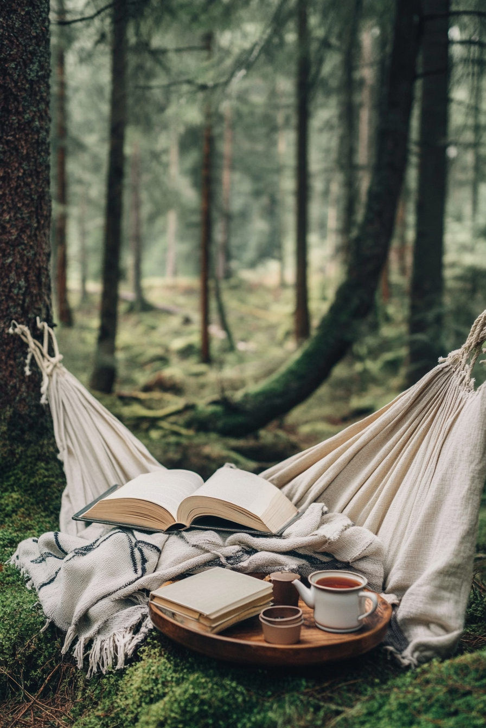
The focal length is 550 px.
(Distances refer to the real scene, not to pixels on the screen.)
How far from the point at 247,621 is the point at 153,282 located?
15767mm

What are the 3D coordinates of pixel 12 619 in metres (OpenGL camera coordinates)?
(-0.86, -0.95, -2.03)

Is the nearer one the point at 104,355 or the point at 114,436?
the point at 114,436

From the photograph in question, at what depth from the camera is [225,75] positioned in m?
4.75

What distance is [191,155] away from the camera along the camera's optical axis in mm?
14211

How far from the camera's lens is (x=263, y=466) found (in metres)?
4.66

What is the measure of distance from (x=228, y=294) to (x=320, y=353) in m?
11.0

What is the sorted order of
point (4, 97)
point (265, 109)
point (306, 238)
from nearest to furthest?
point (4, 97) → point (306, 238) → point (265, 109)

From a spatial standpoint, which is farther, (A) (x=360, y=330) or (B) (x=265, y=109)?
(B) (x=265, y=109)

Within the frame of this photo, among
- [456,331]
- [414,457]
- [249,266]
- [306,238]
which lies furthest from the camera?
[249,266]

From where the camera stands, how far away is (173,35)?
23.3 feet

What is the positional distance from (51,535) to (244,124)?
43.6ft

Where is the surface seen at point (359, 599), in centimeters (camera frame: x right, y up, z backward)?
(35, -72, -166)

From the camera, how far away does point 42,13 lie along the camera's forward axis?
9.19ft

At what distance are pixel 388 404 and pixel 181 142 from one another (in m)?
11.5

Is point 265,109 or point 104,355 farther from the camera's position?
point 265,109

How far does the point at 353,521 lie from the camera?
2.26 m

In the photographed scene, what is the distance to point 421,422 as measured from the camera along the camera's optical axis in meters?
2.20

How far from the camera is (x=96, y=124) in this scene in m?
12.5

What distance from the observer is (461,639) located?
6.29ft

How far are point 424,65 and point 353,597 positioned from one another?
221 inches

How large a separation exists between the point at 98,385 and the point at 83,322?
5844mm

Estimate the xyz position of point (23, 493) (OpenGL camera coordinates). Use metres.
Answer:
(-1.12, -0.66, -2.79)
